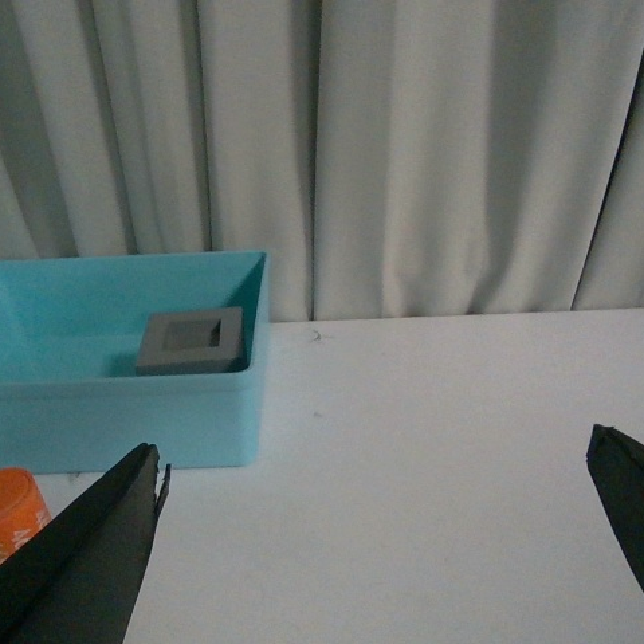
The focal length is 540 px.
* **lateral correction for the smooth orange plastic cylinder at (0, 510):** left by 19 cm
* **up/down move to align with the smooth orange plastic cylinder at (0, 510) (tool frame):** down by 18 cm
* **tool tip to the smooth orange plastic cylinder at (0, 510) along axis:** 14 cm
